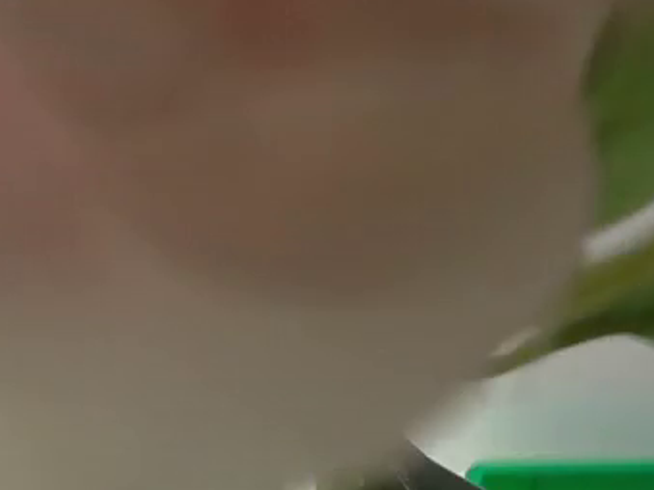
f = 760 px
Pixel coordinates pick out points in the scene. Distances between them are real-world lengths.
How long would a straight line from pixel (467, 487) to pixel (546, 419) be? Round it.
About 53 centimeters.
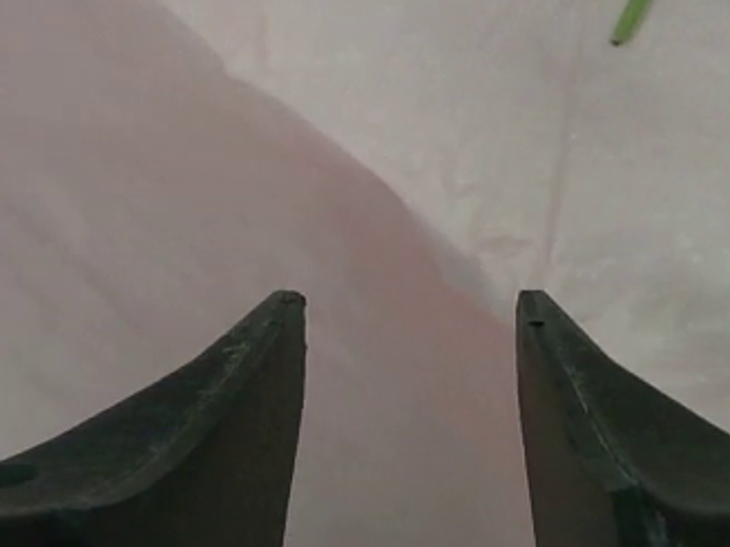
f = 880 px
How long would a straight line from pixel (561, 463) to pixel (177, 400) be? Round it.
About 4 centimeters.
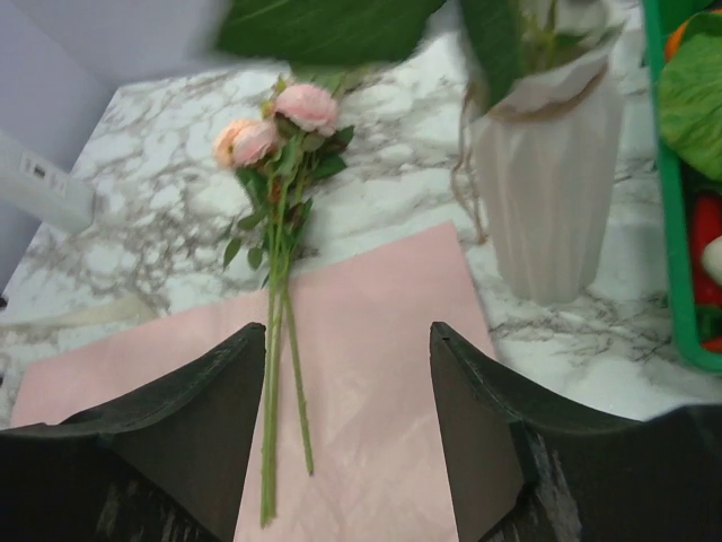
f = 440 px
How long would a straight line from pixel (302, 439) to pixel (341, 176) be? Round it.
About 29 centimeters.
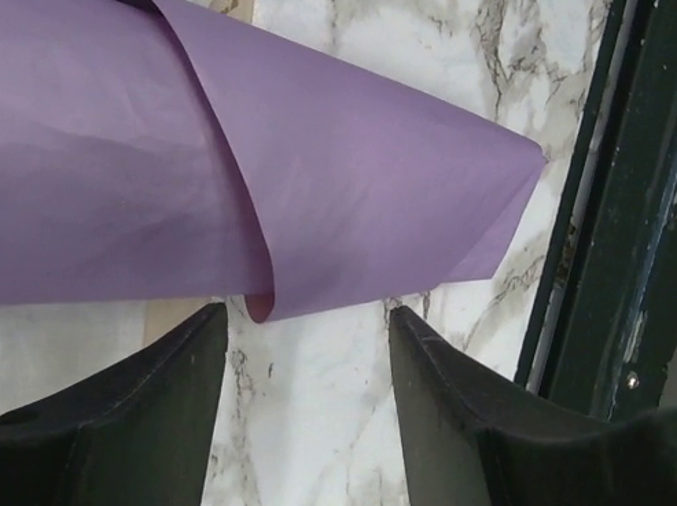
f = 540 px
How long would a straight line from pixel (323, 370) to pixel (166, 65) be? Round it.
About 16 centimeters.
